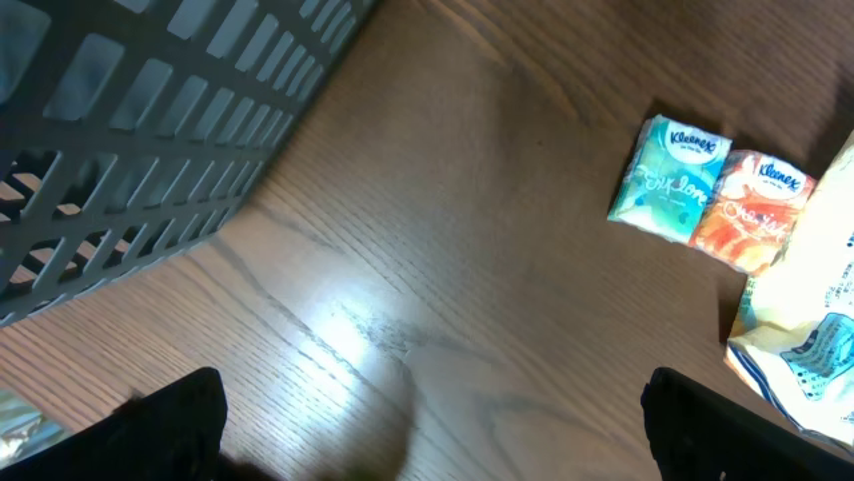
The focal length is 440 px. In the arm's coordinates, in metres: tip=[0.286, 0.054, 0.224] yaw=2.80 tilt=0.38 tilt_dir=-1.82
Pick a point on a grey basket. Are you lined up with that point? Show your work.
Grey basket: at (158, 88)
Spot straight below the gripper: (440, 262)
Offset right in the image ≈ -0.100 m
Offset up in the image ≈ 0.083 m
Image right, in the arm's axes = (cos(yaw), sin(yaw)) = (cos(2.80), sin(2.80)) = (-0.942, 0.335)
Image up, in the arm's axes = (-sin(yaw), cos(yaw)) = (-0.335, -0.942)
Move = offset right × image right + offset up × image up = -0.100 × (-0.942, 0.335) + 0.083 × (-0.335, -0.942) = (0.066, -0.112) m
New position = tip + move = (0.286, 0.054) + (0.066, -0.112) = (0.352, -0.058) m
Length of the move = √(0.066² + (-0.112)²) = 0.130 m
Lined up (within 0.02 m)? 0.130 ≥ 0.02, so no
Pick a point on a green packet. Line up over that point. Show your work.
Green packet: at (31, 433)
Spot straight below the gripper: (440, 262)
Offset right in the image ≈ -0.344 m
Offset up in the image ≈ -0.152 m
Image right, in the arm's axes = (cos(yaw), sin(yaw)) = (cos(2.80), sin(2.80)) = (-0.942, 0.335)
Image up, in the arm's axes = (-sin(yaw), cos(yaw)) = (-0.335, -0.942)
Move = offset right × image right + offset up × image up = -0.344 × (-0.942, 0.335) + (-0.152) × (-0.335, -0.942) = (0.375, 0.028) m
New position = tip + move = (0.286, 0.054) + (0.375, 0.028) = (0.661, 0.082) m
Length of the move = √(0.375² + 0.028²) = 0.376 m
Lined up before moving (within 0.02 m)? 0.376 ≥ 0.02, so no
